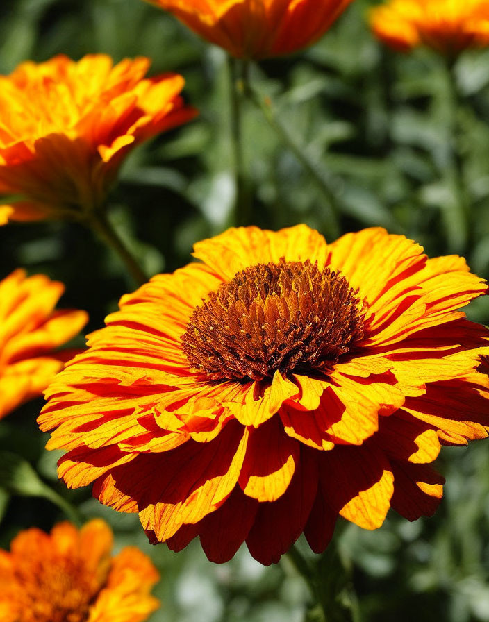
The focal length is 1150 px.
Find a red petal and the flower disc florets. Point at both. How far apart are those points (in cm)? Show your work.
Red petal: at (285, 514), depth ≈ 16.3 cm
Flower disc florets: at (274, 323), depth ≈ 18.0 cm
Offset across the image ≈ 2.7 cm
Depth offset = 18.0 - 16.3 = 1.7 cm
Straight-line distance = √(offset across the image² + depth offset²) = √(2.7² + 1.7²) = 3.2 cm
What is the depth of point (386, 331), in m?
0.177
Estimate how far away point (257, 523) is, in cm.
16.6
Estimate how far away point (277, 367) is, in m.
0.178
